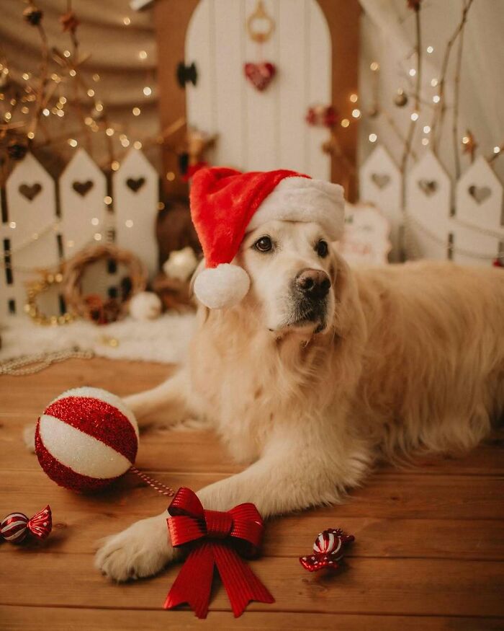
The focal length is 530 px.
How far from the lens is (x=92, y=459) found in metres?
1.49

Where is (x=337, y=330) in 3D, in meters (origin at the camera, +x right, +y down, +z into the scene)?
(0.27, 0.05, 1.66)

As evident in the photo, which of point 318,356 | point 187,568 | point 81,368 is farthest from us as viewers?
point 81,368

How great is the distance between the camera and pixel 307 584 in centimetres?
127

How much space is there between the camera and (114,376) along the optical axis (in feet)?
8.57

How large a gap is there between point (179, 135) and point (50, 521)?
2.93 m

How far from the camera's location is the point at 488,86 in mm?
2945

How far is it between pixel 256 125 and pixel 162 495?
2.82 m

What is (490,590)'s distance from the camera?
1.25 meters

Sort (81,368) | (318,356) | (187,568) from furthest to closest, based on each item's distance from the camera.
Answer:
(81,368) → (318,356) → (187,568)

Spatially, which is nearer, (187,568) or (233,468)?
(187,568)

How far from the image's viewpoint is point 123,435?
1.55 m

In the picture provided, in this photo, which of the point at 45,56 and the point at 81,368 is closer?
the point at 81,368

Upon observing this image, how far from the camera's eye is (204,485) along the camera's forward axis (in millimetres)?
1675

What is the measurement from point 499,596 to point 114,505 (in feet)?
3.40

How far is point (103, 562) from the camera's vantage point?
1269 millimetres

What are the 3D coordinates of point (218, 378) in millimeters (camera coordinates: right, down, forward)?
(-112, 212, 1779)

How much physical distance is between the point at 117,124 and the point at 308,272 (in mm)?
2754

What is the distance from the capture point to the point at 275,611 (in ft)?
3.91

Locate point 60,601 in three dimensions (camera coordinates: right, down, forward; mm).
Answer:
(-431, 640, 1193)

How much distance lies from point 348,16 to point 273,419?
9.84 ft

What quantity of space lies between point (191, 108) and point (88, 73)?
733mm
